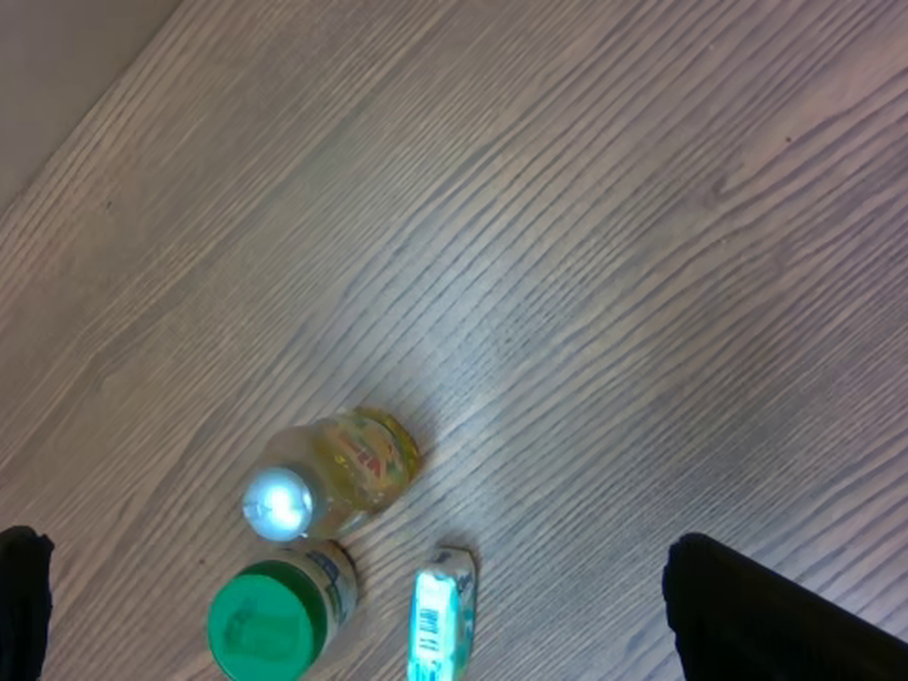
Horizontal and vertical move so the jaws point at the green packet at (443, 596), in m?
right 0.039 / down 0.204
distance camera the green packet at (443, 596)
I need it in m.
0.344
